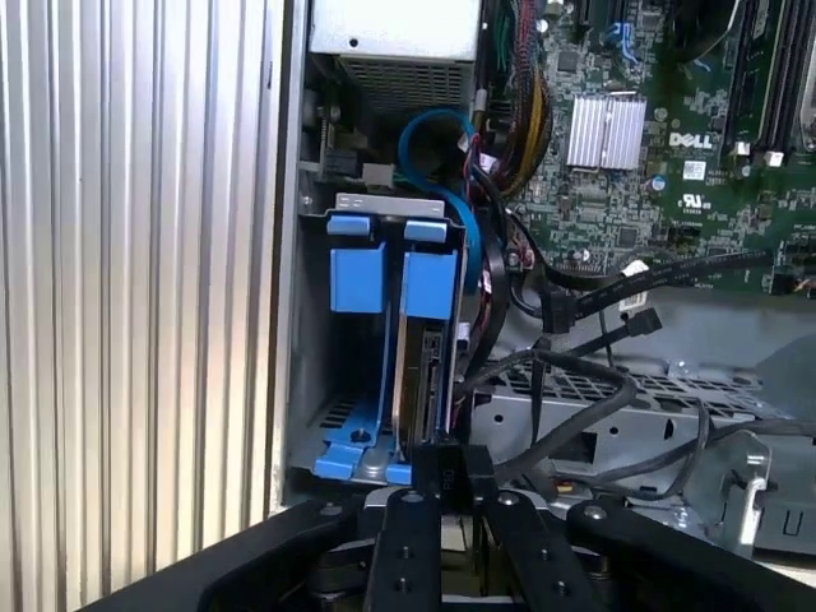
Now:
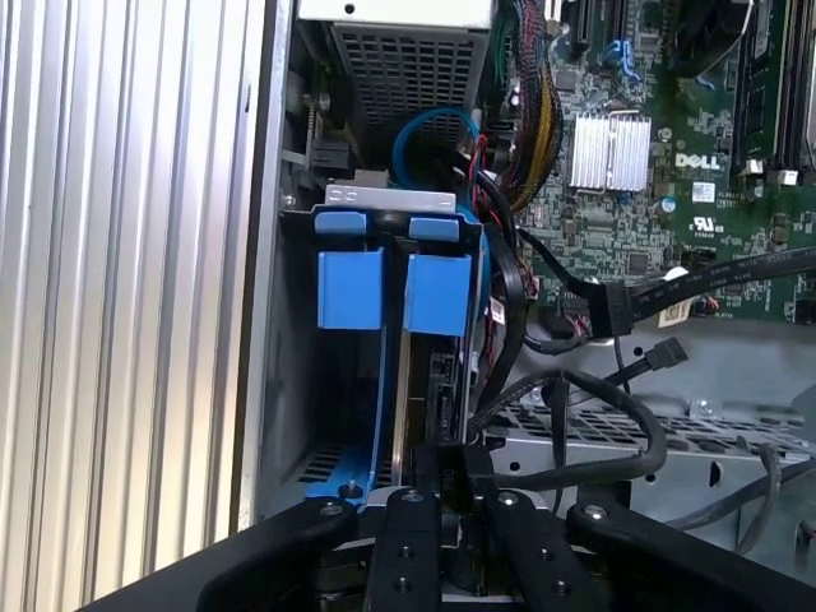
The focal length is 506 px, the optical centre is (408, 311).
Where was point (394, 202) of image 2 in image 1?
[393, 207]
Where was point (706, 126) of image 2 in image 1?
[702, 106]
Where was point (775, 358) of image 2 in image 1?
[752, 324]
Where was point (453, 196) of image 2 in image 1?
[442, 203]
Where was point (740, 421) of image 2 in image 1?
[713, 380]
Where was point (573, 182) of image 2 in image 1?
[569, 161]
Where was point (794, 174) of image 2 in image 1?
[780, 155]
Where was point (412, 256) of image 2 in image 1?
[407, 254]
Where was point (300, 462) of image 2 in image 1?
[321, 410]
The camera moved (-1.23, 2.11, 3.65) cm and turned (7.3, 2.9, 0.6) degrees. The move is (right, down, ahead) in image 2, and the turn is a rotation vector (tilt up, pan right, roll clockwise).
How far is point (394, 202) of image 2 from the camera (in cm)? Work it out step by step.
Same point in image 1: (393, 207)
Lens distortion: small
Without the rotation = (393, 207) rotated by (-7.3, -2.9, -0.6) degrees = (367, 273)
Shift in y = 273 − 202 = 71 px
Pixels from centre = 273 − 311 = -38 px
Depth = (focal length × move down − pixels from centre × move ahead) ÷ shift = (506 × 2.11 − (-38) × 3.65) ÷ 71 = (1067.66 − (-138.7)) ÷ 71 = 1206.36 ÷ 71 = 17.0 cm
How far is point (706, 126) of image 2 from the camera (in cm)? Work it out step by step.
Same point in image 1: (702, 106)
Lens distortion: small
Without the rotation = (702, 106) rotated by (-7.3, -2.9, -0.6) degrees = (656, 179)
Shift in y = 179 − 126 = 53 px
Pixels from centre = 179 − 311 = -132 px
Depth = (focal length × move down − pixels from centre × move ahead) ÷ shift = (506 × 2.11 − (-132) × 3.65) ÷ 53 = (1067.66 − (-481.8)) ÷ 53 = 1549.46 ÷ 53 = 29.2 cm
